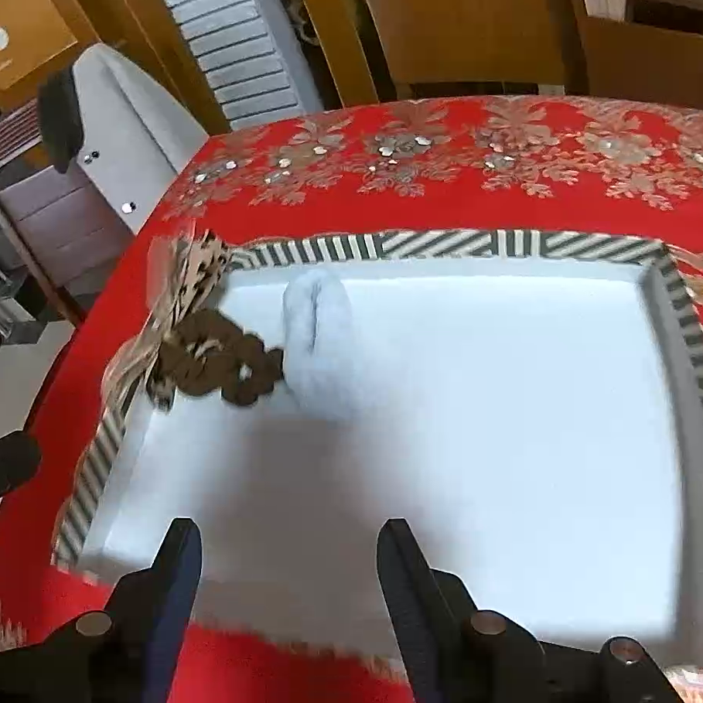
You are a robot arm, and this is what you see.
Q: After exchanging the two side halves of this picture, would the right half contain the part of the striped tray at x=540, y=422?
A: No.
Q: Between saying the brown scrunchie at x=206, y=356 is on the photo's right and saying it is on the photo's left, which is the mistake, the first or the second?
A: The first.
